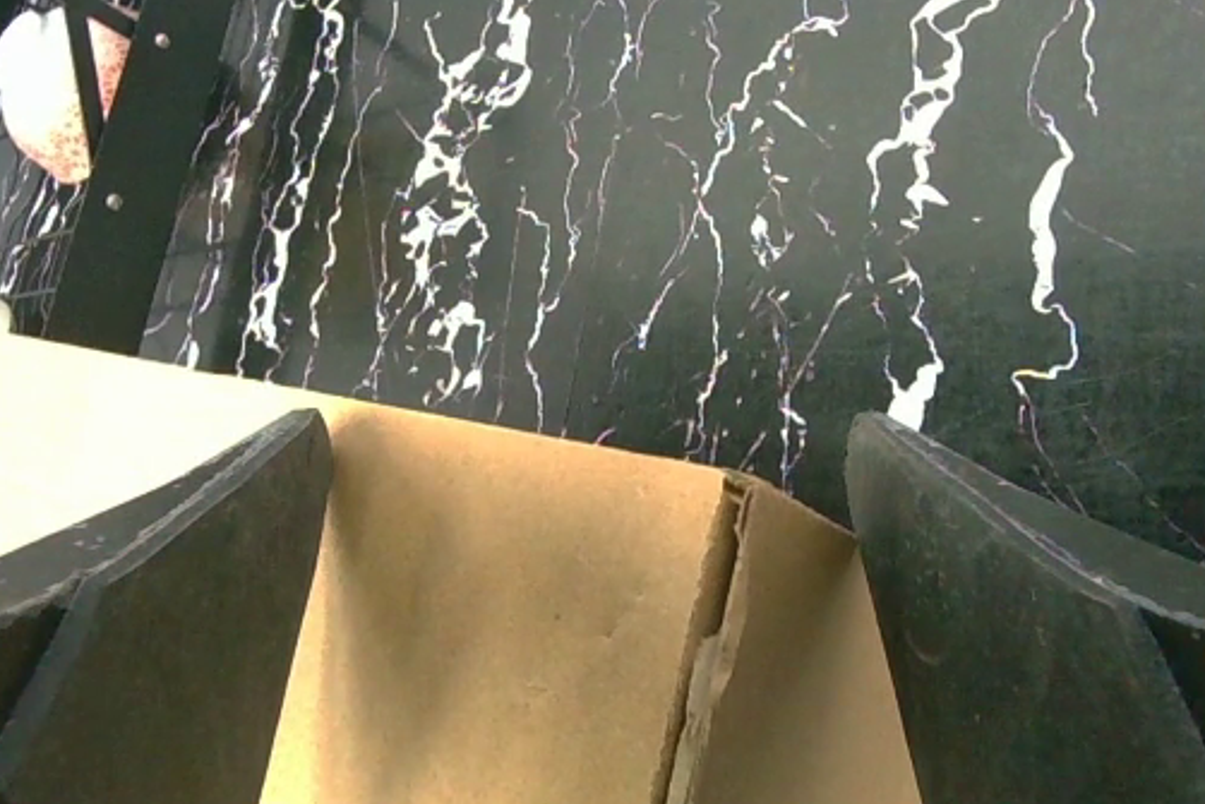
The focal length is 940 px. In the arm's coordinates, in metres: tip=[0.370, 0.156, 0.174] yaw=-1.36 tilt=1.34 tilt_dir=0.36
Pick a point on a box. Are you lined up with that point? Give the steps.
Box: pixel (584, 661)
Where the gripper would land, going straight down: (586, 435)
Error right in the picture: about 0.009 m
Error up in the picture: about -0.035 m
Picture right, in the arm's axes = (cos(yaw), sin(yaw)) = (cos(-1.36), sin(-1.36)) = (0.209, -0.978)
Picture up, in the arm's axes = (-sin(yaw), cos(yaw)) = (0.978, 0.209)
Move = error right * picture right + error up * picture up = 0.009 * (0.209, -0.978) + (-0.035) * (0.978, 0.209) = (-0.032, -0.016) m
New position = tip + move = (0.370, 0.156) + (-0.032, -0.016) = (0.338, 0.140) m
Length of the move = sqrt((-0.032)^2 + (-0.016)^2) = 0.036 m
Lined up (within 0.02 m)? 0.036 >= 0.02, so no
